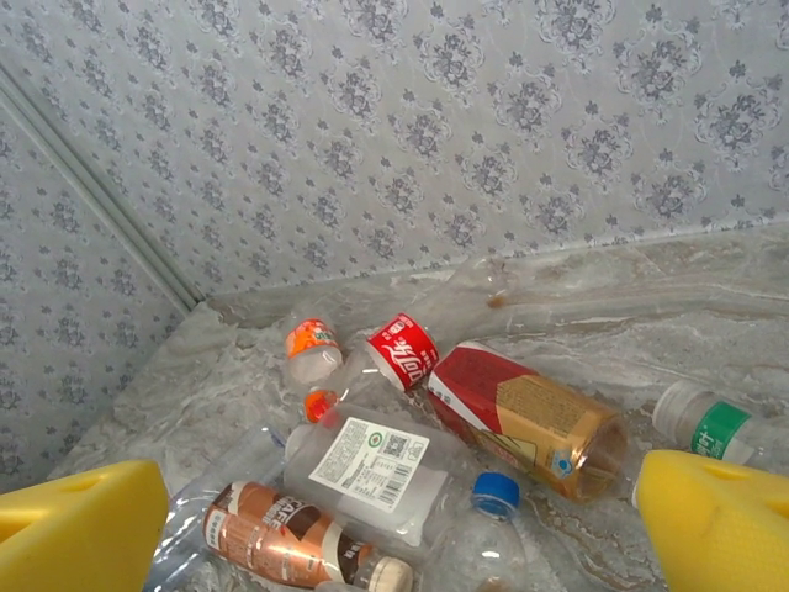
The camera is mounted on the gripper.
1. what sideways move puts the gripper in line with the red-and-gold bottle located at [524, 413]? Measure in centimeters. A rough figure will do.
I need to move sideways to line up with the red-and-gold bottle located at [524, 413], and the move is 9 cm right.
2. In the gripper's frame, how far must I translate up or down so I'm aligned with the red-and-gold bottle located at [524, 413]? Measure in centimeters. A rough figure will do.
The up/down offset of the red-and-gold bottle located at [524, 413] from the tool axis, in the end effector's frame, is 14 cm down.
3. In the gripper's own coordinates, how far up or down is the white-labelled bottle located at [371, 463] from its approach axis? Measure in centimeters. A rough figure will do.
The gripper's vertical error to the white-labelled bottle located at [371, 463], expressed in its own frame, is 20 cm down.
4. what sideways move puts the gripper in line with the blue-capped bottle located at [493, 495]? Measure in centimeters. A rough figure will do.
I need to move sideways to line up with the blue-capped bottle located at [493, 495], and the move is 6 cm right.
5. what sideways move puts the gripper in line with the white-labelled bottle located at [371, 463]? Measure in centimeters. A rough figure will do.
I need to move sideways to line up with the white-labelled bottle located at [371, 463], and the move is 2 cm left.
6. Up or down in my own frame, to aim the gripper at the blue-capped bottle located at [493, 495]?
In the gripper's own frame, the vertical direction toward the blue-capped bottle located at [493, 495] is down.
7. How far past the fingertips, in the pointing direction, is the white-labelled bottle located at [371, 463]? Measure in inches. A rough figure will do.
The fingertips would come level with the white-labelled bottle located at [371, 463] after a forward move of 8 in.
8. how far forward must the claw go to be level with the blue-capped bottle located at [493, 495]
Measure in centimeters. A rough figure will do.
Measured along the approach axis, the fingertips are short of the blue-capped bottle located at [493, 495] by 16 cm.
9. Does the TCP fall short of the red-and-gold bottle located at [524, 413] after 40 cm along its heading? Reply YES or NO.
NO.
